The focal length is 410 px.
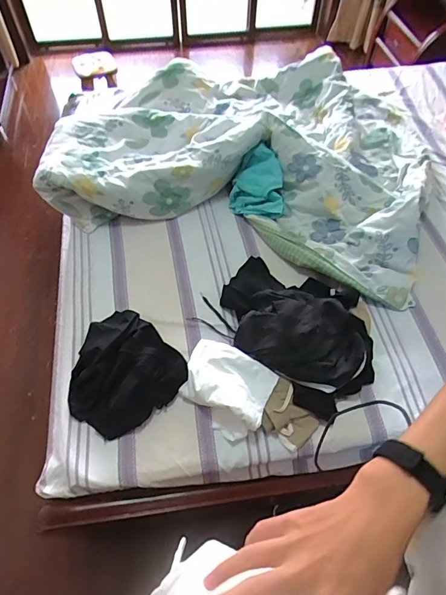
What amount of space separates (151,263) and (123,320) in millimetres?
269

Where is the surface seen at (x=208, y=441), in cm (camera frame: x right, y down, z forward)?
(-3.8, 37.3, 106.6)

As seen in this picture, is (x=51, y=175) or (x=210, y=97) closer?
(x=51, y=175)

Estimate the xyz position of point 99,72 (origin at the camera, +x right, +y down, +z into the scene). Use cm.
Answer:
(-74.0, -134.5, 245.7)

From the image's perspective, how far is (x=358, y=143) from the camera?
1.640 meters

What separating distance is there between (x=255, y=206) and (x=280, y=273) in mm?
269

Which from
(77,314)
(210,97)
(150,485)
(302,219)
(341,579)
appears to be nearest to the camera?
(341,579)

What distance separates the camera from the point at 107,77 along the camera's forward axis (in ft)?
8.147

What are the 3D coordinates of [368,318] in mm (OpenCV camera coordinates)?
(443, 64, 1250)

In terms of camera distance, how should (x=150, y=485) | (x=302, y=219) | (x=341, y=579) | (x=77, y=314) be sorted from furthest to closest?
(x=302, y=219)
(x=77, y=314)
(x=150, y=485)
(x=341, y=579)

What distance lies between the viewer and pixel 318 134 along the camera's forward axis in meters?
1.606

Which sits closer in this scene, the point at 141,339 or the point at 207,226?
the point at 141,339

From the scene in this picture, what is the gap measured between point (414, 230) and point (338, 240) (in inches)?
9.15

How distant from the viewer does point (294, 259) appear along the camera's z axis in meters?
1.326

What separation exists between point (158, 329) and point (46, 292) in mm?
782

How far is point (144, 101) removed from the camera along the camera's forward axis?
172.8 cm

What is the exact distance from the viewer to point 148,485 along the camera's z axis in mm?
1029

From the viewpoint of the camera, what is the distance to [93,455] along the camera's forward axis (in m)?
1.037

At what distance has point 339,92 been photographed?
1769mm

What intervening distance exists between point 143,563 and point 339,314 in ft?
3.944

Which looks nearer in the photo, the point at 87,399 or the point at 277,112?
the point at 87,399

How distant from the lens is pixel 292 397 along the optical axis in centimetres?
106.0

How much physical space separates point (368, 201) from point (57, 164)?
1.058m
